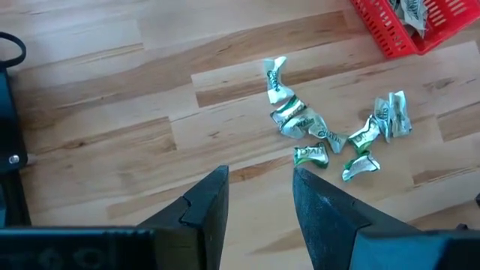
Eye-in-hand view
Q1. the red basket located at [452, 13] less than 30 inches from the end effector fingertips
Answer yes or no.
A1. Yes.

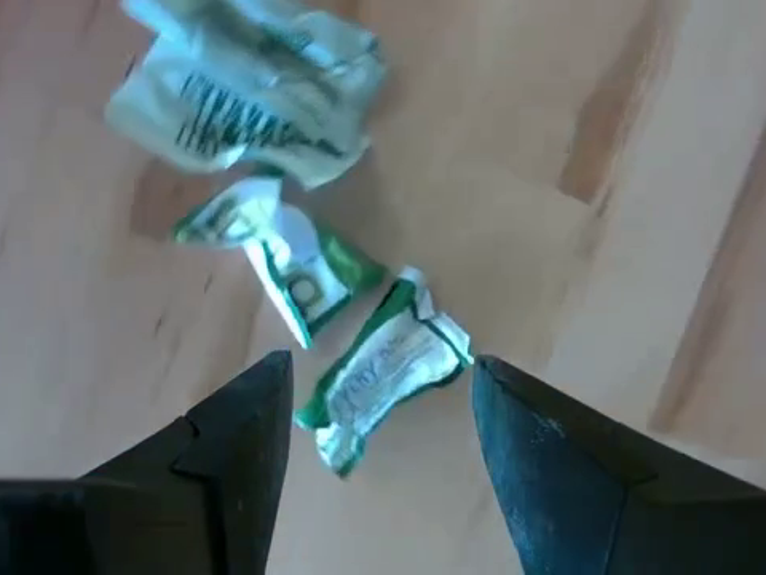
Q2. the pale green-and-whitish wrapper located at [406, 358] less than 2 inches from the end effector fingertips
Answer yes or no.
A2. Yes.

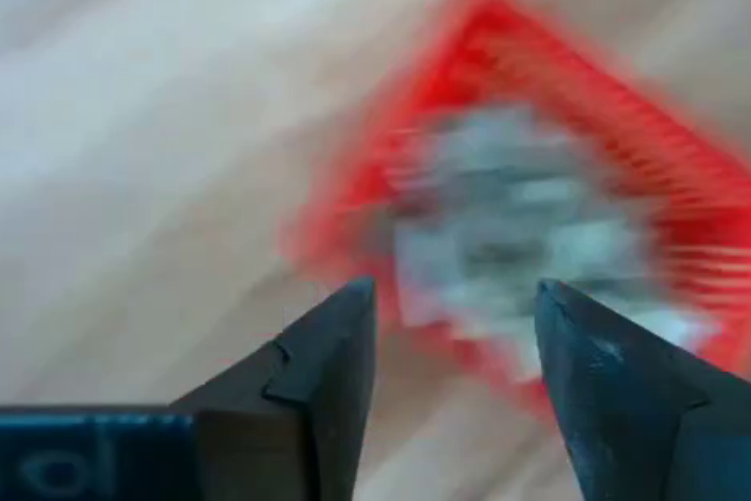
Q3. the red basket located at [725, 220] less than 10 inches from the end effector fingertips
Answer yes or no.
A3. Yes.

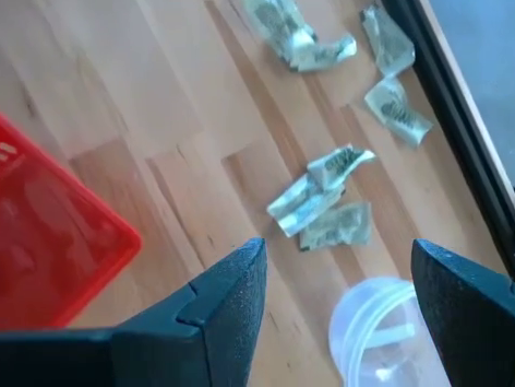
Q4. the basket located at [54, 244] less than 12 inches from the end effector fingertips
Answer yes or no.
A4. Yes.

